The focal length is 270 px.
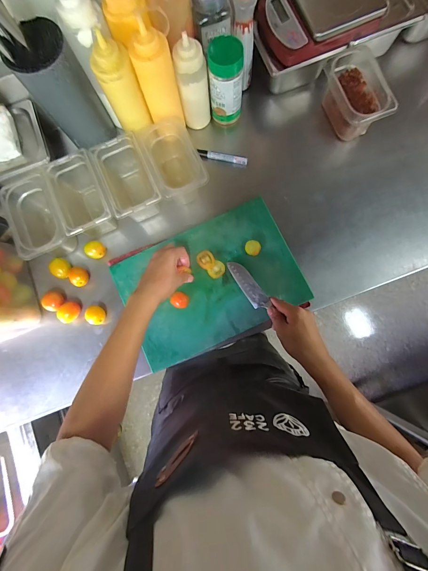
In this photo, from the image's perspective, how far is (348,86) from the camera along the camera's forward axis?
602mm

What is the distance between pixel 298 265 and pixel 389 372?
121.3 cm

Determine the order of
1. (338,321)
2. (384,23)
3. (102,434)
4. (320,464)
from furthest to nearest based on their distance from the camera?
(338,321), (384,23), (102,434), (320,464)

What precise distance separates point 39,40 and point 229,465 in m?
0.70

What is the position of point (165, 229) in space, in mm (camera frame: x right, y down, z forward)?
(-122, -142, 673)

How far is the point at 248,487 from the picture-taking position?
236mm

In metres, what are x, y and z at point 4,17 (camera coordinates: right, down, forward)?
(-0.285, -0.364, 0.361)

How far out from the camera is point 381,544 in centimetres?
19.2

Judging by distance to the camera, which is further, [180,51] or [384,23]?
[384,23]

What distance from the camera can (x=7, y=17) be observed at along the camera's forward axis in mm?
365

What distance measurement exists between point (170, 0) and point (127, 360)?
0.62 metres

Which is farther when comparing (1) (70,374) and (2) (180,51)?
(1) (70,374)

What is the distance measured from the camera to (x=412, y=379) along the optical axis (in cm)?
139.1

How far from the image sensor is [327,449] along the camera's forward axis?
0.950 ft

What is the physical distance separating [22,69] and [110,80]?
14.7cm

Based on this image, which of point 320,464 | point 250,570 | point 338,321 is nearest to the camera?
point 250,570

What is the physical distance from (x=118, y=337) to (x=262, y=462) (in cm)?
28.1

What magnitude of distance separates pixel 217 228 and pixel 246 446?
0.45 meters

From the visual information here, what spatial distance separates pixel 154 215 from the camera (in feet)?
2.09

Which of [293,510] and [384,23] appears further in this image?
[384,23]

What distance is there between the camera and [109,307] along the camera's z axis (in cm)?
62.0

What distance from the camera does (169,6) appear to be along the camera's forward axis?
0.46 metres

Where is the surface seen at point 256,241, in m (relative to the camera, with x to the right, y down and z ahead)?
(0.095, -0.100, 0.599)
